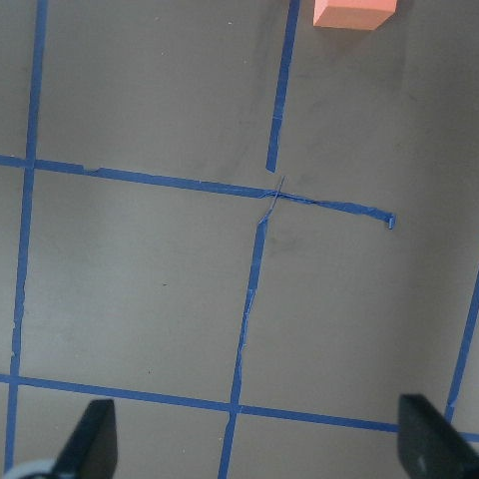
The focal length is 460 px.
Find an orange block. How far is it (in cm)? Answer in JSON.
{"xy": [349, 19], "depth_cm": 41.7}
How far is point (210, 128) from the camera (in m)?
0.461
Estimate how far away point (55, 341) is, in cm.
49.9
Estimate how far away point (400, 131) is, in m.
0.459
